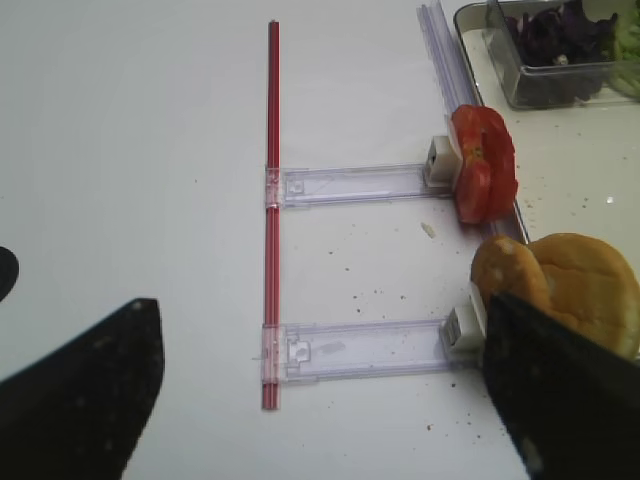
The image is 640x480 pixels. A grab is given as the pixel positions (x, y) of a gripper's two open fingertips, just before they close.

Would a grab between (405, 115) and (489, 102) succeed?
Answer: No

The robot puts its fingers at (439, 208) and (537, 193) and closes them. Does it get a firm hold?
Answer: Yes

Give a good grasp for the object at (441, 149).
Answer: [[427, 138], [525, 202]]

